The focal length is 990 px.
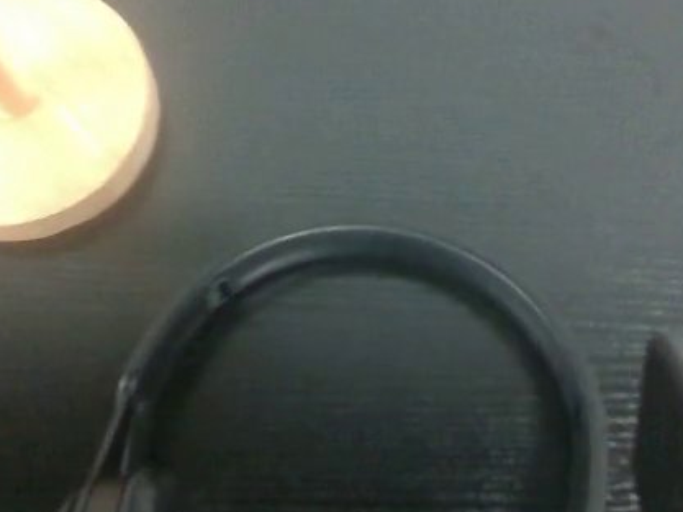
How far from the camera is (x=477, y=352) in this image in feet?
1.224

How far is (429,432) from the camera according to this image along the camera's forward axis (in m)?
0.361

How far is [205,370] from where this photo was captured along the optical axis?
0.369 meters

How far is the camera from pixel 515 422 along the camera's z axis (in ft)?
1.189

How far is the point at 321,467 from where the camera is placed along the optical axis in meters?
0.356

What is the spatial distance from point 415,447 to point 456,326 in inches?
1.92

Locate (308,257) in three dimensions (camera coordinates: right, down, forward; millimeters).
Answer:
(-13, 1, 386)

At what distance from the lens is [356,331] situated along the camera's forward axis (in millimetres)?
376

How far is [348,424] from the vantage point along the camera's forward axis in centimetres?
36.2

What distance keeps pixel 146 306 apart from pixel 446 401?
0.389 feet

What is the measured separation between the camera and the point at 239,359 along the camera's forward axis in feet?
1.218

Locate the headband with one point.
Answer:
(370, 242)

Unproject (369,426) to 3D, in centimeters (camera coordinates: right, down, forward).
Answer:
(1.0, 6.2, 36.2)

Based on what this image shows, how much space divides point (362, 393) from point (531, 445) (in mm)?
63
